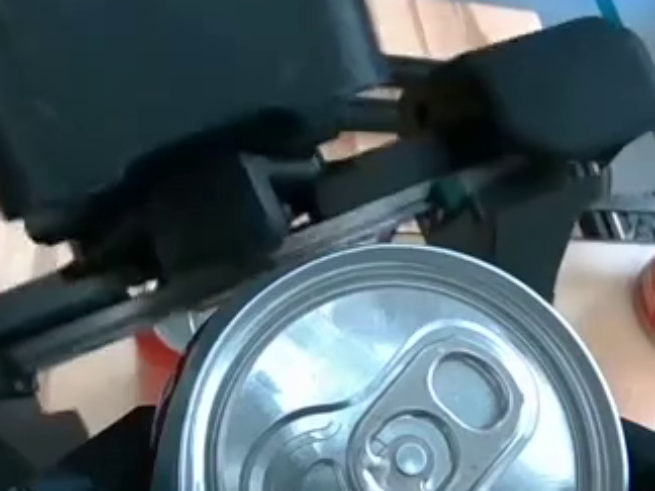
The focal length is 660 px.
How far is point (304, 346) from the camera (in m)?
0.079
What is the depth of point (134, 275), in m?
0.134
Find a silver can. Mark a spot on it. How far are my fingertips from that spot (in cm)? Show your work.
Where the fingertips would meet: pixel (391, 439), depth ~ 10.9 cm
Silver can: pixel (393, 481), depth ~ 7.6 cm
Ahead = object depth - fingertip depth = 7.6 - 10.9 = -3.3 cm
Right of the fingertips ~ -0.3 cm
Down from the fingertips ~ -0.1 cm
Distance = sqrt(ahead**2 + right**2 + down**2) = sqrt((-3.3)**2 + (-0.3)**2 + (-0.1)**2) = 3.3 cm
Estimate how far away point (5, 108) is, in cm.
8.3
